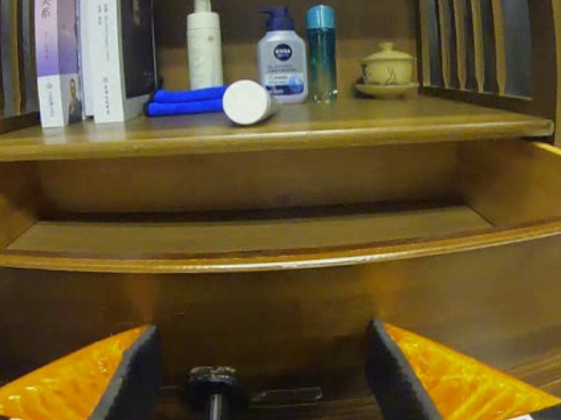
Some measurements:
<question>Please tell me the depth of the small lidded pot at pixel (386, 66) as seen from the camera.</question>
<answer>In this image, the depth of the small lidded pot at pixel (386, 66) is roughly 20.2 in.</answer>
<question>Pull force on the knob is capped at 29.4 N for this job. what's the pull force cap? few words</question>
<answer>29.4 N max</answer>
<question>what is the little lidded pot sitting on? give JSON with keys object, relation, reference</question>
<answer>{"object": "small lidded pot", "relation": "on", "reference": "saucer"}</answer>
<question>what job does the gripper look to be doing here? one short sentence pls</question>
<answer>It seems to be opening or closing a wooden drawer.</answer>
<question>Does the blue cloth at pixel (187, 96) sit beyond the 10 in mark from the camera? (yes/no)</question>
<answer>yes</answer>
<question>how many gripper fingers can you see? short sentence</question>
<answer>Two gripper fingers are visible.</answer>
